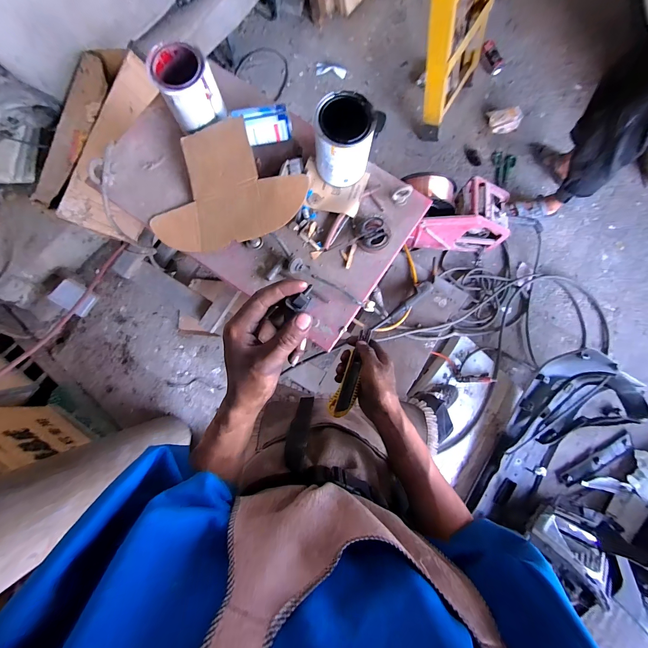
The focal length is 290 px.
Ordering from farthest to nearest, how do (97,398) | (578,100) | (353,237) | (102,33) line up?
(578,100) → (97,398) → (102,33) → (353,237)

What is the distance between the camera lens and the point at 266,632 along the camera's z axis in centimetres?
19.0

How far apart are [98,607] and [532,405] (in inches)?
60.75

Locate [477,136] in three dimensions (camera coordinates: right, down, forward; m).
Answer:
(0.897, -1.095, 1.718)

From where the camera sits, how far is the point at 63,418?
1.427 meters

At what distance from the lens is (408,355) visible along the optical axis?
1241 millimetres

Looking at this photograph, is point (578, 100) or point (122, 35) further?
point (578, 100)

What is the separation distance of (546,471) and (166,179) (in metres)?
1.790

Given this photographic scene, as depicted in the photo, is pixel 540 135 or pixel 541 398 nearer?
pixel 541 398

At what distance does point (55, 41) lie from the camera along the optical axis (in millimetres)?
1076

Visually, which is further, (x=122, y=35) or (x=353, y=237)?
(x=122, y=35)

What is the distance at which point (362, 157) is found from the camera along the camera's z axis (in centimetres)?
61.6

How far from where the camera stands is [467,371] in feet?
4.620

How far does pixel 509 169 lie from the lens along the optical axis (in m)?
1.622

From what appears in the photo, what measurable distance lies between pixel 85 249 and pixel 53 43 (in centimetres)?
80.9

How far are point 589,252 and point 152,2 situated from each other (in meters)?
2.273

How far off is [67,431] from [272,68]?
2.168m

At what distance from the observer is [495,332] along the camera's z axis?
146.0 cm

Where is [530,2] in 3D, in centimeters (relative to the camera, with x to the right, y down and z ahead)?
(116.1, -180.6, 165.7)

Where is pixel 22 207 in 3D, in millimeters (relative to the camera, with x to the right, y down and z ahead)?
(-1511, -584, 1476)

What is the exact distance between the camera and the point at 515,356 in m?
1.440

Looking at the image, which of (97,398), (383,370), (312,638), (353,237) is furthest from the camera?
(97,398)

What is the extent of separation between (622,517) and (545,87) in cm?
219.6
